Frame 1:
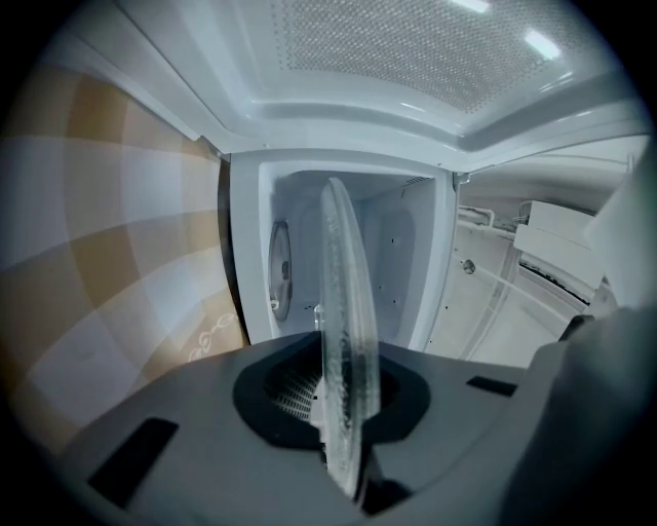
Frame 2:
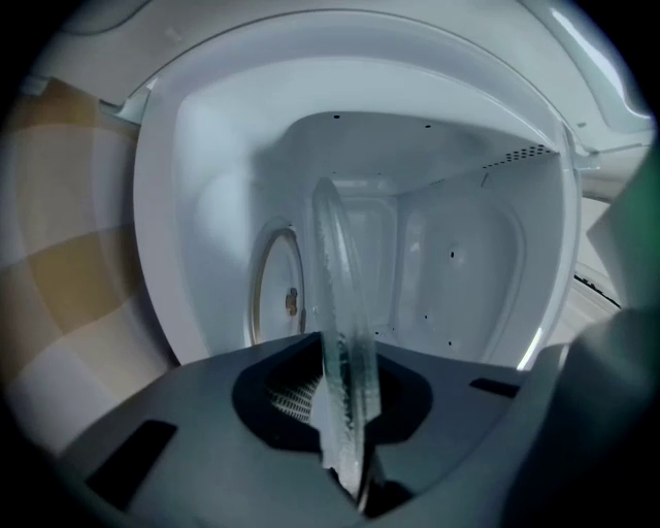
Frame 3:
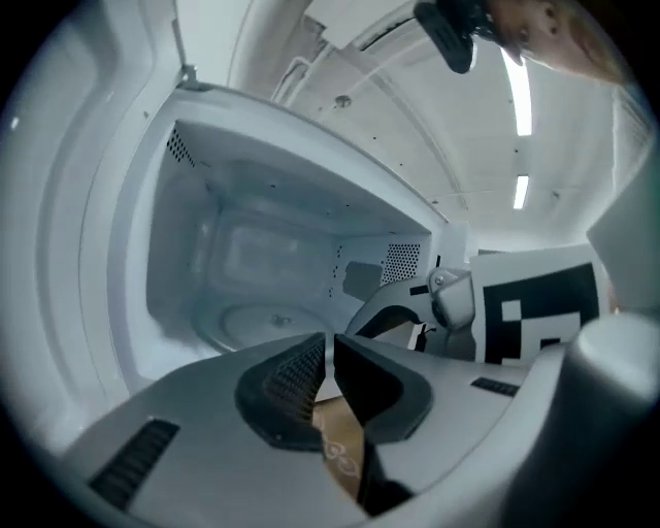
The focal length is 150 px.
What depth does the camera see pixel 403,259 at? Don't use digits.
nine inches

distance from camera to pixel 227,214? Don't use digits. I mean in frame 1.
five inches

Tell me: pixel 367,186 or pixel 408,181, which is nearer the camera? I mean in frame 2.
pixel 408,181

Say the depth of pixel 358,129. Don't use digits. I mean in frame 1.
three inches

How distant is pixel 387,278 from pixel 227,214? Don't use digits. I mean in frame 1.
eleven inches

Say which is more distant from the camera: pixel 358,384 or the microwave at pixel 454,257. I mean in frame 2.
the microwave at pixel 454,257

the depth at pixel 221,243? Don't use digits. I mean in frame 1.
five inches

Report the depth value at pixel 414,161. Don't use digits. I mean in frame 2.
five inches

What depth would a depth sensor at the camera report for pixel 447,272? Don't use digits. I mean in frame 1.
six inches

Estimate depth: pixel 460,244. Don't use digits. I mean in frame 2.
six inches

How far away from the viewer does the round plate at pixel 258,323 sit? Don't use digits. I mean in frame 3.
eight inches

